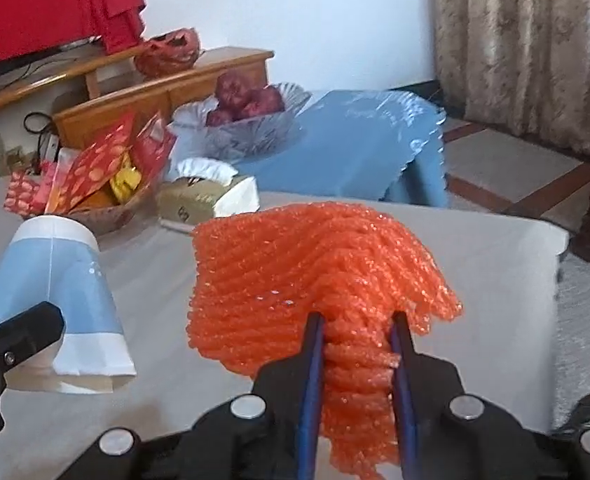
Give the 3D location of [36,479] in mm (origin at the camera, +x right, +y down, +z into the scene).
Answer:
(-222, 196, 268)

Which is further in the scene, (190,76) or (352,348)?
(190,76)

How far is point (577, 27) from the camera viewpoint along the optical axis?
141.8 cm

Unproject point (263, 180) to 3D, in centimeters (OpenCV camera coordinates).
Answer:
(-5.1, -9.4, 67.4)

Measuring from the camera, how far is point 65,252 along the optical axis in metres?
0.180

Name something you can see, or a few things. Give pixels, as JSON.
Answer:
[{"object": "orange foam net", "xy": [313, 282]}]

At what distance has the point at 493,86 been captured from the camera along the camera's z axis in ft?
6.468

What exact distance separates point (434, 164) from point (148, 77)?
1024 millimetres

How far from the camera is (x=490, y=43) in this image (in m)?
1.870

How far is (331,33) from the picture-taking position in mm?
2017

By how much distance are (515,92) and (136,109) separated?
1.791 metres

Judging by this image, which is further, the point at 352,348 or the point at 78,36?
the point at 78,36

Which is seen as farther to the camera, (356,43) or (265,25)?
(356,43)

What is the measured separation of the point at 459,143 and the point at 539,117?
1.459 ft

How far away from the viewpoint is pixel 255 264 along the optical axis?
15.7 centimetres

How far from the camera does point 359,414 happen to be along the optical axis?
4.17 inches

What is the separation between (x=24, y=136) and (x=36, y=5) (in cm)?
56.4

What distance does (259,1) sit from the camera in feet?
5.799
